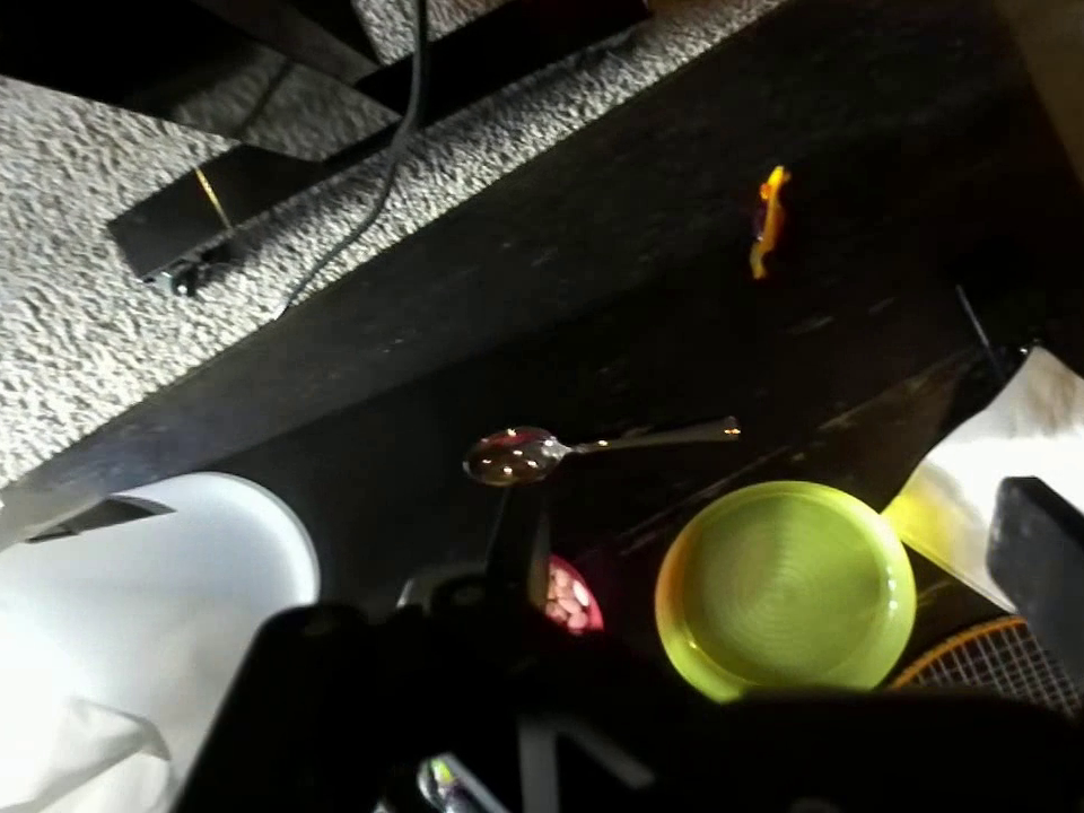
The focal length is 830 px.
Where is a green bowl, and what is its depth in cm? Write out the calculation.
Location: (785, 579)
Edge pixels: (655, 599), (912, 577)
Apparent size = sqrt((912 - 655)^2 + (599 - 577)^2) = 258 px
Physical size: about 19.1 cm
Distance = focal length * physical size / apparent size = 830 * 19.1 / 258 = 61.4 cm
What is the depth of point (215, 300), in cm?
105.1
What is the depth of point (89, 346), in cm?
107.3
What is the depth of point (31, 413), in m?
1.096
